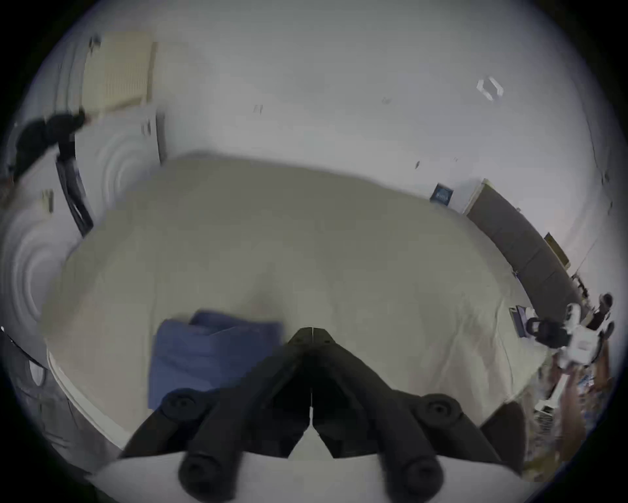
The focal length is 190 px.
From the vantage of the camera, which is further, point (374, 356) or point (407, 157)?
point (407, 157)

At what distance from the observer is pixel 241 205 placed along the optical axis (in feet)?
1.757

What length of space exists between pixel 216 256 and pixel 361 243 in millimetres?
388

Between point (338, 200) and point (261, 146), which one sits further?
point (261, 146)

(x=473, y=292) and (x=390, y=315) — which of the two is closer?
(x=390, y=315)

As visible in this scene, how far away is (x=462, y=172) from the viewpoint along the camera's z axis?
93.4 cm

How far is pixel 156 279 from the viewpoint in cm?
30.0

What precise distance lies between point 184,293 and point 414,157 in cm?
123.3

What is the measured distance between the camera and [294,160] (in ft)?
3.137

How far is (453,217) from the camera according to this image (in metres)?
0.960

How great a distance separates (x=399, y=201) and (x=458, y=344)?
0.722 m

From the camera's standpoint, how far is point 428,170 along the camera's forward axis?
3.152 ft

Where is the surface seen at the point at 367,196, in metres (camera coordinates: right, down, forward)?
(0.238, -0.253, 0.796)

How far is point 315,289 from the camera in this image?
1.255 feet

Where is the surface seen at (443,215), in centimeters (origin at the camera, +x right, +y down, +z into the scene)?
(77.2, -22.3, 92.9)

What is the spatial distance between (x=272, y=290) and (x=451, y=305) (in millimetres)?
491

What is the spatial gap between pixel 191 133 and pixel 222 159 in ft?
1.131

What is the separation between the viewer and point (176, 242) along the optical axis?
0.378 m

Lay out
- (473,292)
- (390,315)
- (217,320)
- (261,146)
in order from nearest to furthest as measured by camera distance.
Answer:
(217,320) → (390,315) → (473,292) → (261,146)

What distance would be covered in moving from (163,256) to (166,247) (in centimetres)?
3.2

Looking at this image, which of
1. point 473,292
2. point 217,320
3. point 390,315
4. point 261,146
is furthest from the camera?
point 261,146

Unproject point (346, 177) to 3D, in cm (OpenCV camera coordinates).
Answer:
(17.0, -39.6, 92.3)

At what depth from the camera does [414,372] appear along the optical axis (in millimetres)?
284
